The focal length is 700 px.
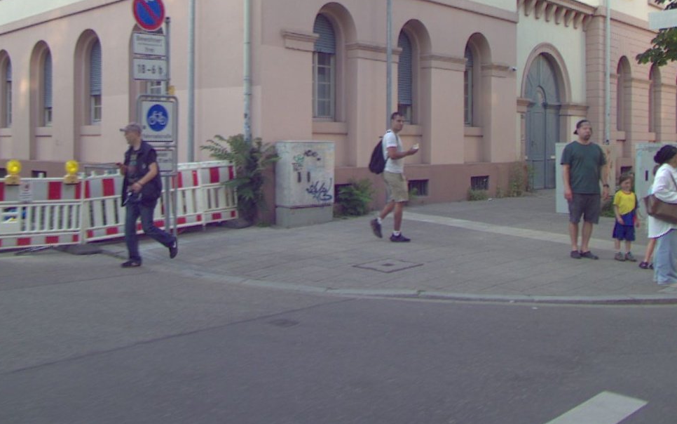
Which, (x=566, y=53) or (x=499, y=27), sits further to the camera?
(x=566, y=53)

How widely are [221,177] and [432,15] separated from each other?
6683 mm

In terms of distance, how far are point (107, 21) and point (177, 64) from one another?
2.90 m

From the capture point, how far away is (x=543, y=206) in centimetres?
1602

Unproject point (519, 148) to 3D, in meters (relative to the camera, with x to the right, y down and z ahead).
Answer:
(4.80, -1.67, 19.47)

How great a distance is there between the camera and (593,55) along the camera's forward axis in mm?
22991

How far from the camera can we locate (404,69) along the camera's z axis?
1575 cm

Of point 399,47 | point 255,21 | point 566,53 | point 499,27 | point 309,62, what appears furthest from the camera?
point 566,53

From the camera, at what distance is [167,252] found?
9412 mm

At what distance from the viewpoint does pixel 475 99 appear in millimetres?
17911

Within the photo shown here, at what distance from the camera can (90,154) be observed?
1597 centimetres

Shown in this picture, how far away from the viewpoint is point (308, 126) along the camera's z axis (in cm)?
1266

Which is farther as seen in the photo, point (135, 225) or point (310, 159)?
point (310, 159)

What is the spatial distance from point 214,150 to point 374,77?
3781mm

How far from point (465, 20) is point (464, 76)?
4.14ft

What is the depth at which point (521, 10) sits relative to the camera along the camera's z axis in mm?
18712

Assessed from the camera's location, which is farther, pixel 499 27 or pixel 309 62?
pixel 499 27

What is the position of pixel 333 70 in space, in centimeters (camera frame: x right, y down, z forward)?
(-10, -272, 1387)

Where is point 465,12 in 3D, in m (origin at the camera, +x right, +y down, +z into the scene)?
(2.95, -4.50, 16.47)

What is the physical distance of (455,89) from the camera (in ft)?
53.7

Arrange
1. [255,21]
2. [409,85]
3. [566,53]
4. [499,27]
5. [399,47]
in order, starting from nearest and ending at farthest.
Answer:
[255,21], [399,47], [409,85], [499,27], [566,53]

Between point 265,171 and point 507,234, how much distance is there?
4.01m

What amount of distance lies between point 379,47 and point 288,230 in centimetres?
468
